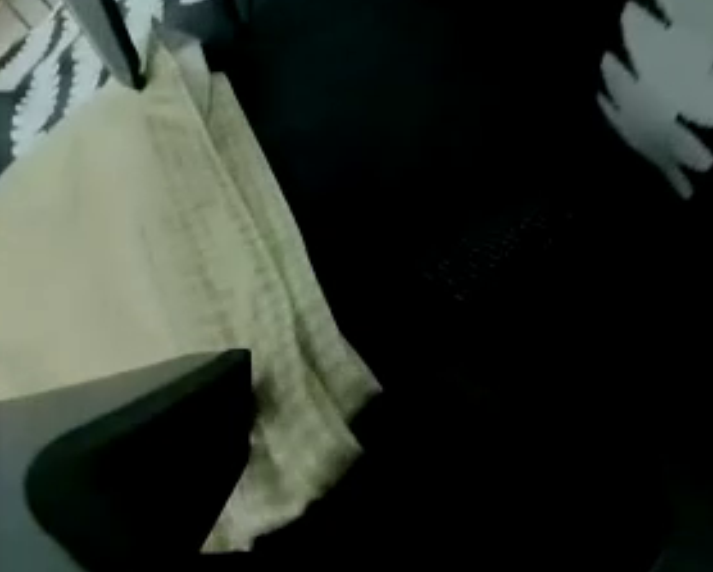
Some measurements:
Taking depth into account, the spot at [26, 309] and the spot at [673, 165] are 25.9 cm apart.
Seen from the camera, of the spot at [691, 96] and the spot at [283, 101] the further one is the spot at [283, 101].
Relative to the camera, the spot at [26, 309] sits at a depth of 15.8 cm.
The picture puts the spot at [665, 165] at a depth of 8.9 cm.
